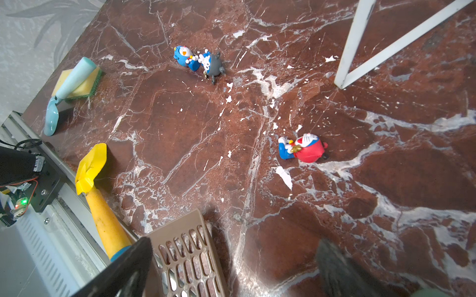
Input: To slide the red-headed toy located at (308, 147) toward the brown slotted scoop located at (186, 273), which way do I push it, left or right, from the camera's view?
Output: left
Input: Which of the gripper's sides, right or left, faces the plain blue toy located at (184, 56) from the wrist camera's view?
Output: left
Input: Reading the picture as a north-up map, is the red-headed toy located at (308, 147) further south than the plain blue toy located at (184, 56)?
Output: yes
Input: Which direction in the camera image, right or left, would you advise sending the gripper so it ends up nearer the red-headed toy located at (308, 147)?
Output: right
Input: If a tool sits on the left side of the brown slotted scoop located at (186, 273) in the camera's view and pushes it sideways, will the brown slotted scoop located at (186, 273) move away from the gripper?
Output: no
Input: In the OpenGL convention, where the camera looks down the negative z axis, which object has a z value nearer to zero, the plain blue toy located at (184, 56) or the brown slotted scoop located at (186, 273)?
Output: the brown slotted scoop
